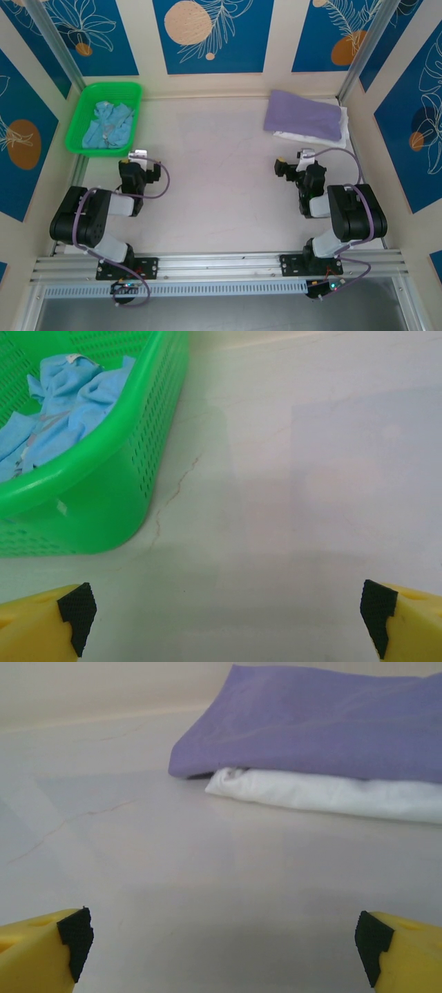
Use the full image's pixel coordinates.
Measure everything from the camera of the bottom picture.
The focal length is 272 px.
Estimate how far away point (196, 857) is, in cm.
21.0
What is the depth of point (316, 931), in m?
0.156
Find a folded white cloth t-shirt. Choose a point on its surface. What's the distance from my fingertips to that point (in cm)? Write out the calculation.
Where the fingertips would meet: at (223, 924), depth ~ 9.4 cm
Folded white cloth t-shirt: at (311, 793), depth ~ 21.7 cm
Forward = object depth - fingertip depth = 21.7 - 9.4 = 12.3 cm
Right of the fingertips ~ 7.2 cm
Down from the fingertips ~ -6.1 cm
Distance = sqrt(forward**2 + right**2 + down**2) = sqrt(12.3**2 + 7.2**2 + (-6.1)**2) = 15.5 cm
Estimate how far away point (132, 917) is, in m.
0.181
